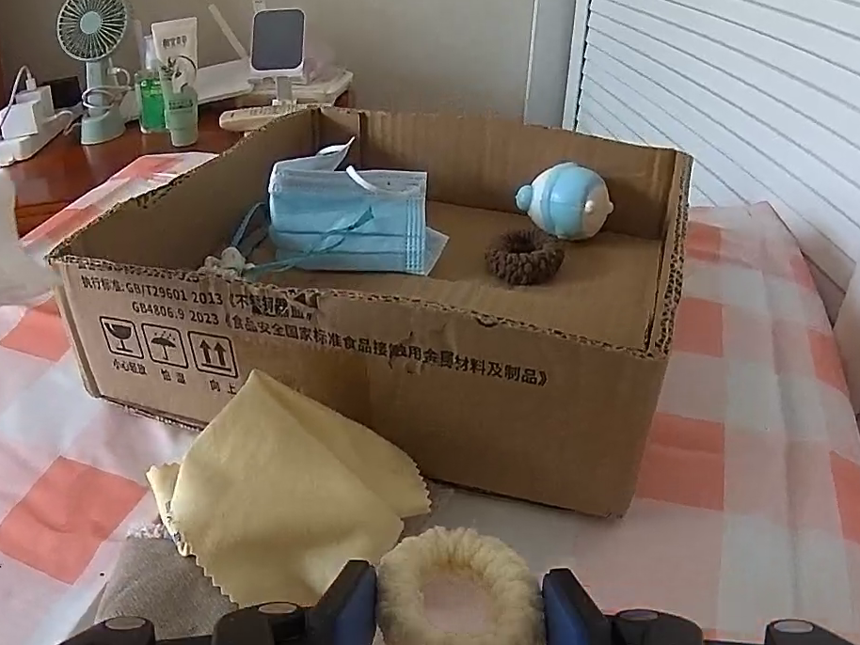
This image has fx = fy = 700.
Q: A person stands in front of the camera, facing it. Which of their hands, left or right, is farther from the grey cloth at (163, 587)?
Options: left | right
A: left
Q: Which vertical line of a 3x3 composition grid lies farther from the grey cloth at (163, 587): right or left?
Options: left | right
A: right
